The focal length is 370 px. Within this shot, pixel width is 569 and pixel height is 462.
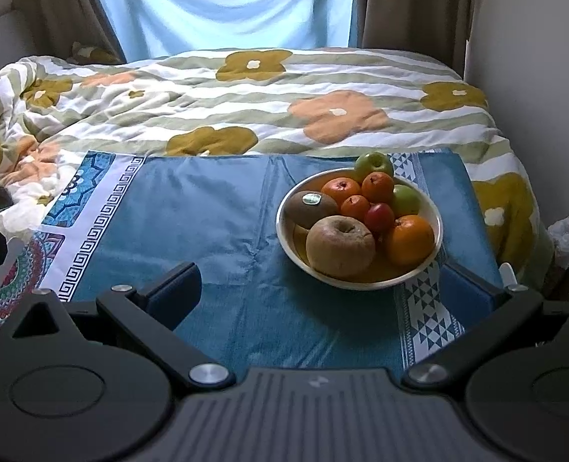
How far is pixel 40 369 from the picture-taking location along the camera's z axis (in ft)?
0.180

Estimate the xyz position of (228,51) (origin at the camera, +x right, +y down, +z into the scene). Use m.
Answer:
(-0.239, -0.714, 1.375)

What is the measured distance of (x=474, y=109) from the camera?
95.1 centimetres

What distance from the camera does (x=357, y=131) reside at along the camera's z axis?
97.1cm

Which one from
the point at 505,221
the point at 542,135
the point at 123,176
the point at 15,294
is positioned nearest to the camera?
the point at 15,294

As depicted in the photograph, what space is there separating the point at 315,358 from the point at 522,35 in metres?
1.193

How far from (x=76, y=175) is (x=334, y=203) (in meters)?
0.456

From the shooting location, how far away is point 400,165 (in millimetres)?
555

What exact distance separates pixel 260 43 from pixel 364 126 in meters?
0.949

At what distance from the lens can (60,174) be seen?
92.7 cm

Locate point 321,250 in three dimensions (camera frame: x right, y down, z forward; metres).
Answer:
(0.037, 0.020, 0.379)

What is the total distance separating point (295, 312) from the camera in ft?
1.288

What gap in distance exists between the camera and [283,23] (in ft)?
5.112

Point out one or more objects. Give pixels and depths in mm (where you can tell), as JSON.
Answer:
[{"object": "large tan apple", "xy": [339, 246], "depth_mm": 369}, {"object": "white bowl", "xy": [431, 215]}, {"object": "small red fruit", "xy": [379, 216], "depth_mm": 401}, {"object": "brown kiwi", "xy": [310, 208], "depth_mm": 425}, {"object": "blue cloth", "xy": [222, 220], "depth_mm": 498}]

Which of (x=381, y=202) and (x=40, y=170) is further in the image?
(x=40, y=170)

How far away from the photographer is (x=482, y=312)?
9.4 cm

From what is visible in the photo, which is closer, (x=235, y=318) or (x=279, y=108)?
(x=235, y=318)

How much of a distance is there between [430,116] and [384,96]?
172mm
